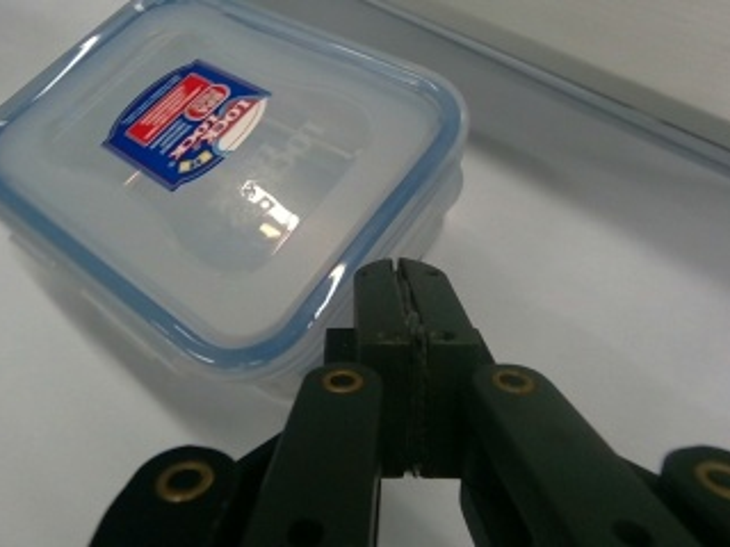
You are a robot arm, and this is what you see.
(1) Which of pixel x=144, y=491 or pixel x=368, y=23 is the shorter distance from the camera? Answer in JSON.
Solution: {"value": "pixel x=144, y=491"}
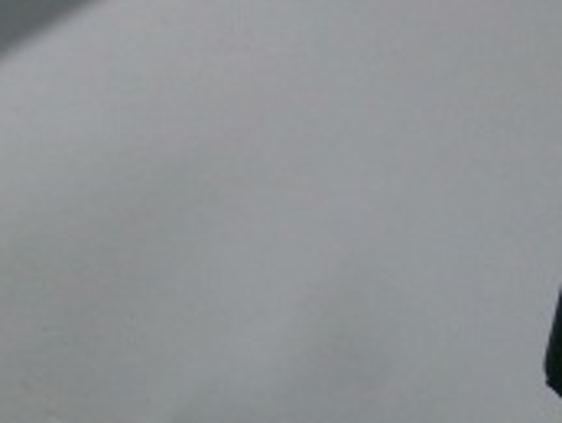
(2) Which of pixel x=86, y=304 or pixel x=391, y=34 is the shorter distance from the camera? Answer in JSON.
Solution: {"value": "pixel x=86, y=304"}
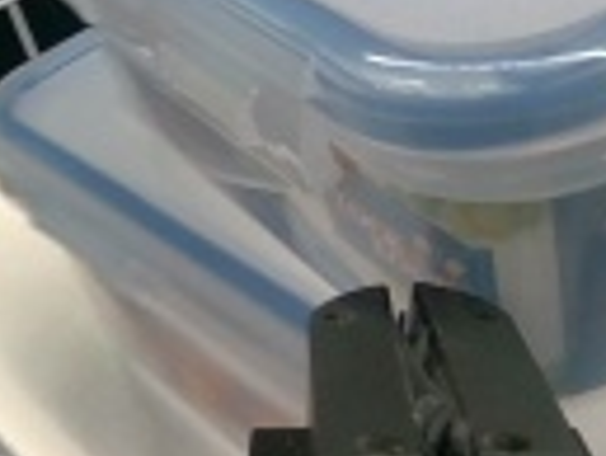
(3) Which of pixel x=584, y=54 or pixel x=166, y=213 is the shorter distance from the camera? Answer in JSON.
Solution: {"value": "pixel x=584, y=54"}
